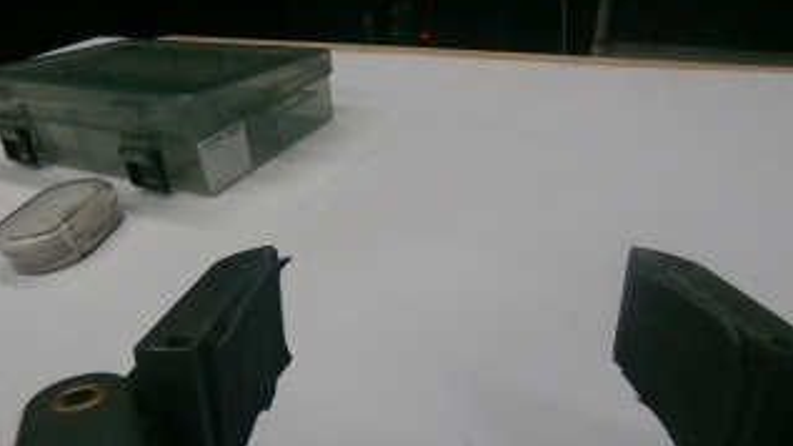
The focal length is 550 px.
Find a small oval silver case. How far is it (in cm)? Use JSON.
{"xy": [48, 234], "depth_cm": 24.2}
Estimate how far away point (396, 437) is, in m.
0.162
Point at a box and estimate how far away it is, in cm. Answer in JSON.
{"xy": [171, 114], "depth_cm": 27.2}
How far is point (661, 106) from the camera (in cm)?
36.4
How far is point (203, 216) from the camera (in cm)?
28.1
